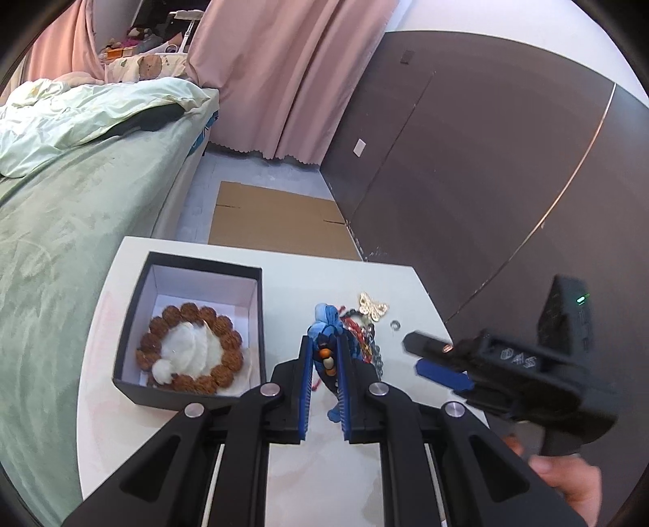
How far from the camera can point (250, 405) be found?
0.070 m

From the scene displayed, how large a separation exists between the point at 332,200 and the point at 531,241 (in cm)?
118.0

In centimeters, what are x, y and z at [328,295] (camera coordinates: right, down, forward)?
(0.5, 2.1, 30.4)

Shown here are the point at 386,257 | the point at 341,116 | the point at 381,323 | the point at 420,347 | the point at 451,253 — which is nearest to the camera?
the point at 420,347

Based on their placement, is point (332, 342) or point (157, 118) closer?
point (332, 342)

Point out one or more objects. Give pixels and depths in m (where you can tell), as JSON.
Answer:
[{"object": "green cover", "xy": [61, 227]}, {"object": "black box", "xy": [134, 324], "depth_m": 0.145}, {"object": "brown bead bracelet", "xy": [227, 357]}, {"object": "white table", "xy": [284, 478], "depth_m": 0.148}, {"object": "dark wall", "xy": [487, 170], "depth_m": 0.587}, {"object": "blue braided bracelet", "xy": [325, 324]}]

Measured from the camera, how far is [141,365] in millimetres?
146

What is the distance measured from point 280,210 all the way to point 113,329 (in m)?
1.101

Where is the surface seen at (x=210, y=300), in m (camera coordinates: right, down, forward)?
(-0.113, 0.023, 0.229)

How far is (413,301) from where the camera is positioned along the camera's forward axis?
0.356 metres

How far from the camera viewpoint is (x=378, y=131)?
1.098 m

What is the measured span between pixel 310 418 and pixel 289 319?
0.347 feet

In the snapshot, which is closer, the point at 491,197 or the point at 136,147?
the point at 136,147

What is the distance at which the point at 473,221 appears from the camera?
25.40 inches

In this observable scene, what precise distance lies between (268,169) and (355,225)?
0.711 meters

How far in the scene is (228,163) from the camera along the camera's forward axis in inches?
53.67

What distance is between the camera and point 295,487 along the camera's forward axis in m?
0.146

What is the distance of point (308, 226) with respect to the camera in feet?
3.891
